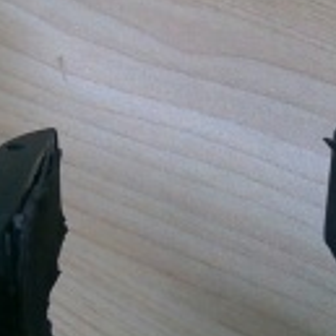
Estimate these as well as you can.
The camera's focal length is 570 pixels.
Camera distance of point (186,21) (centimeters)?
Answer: Depth: 18.2 cm.
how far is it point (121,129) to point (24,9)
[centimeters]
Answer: Somewhere around 6.1 cm.
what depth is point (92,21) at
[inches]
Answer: Approximately 7.3 in.
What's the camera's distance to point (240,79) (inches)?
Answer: It's roughly 6.7 in from the lens.
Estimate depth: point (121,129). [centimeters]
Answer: Maybe 16.9 cm.
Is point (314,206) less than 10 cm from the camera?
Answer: no
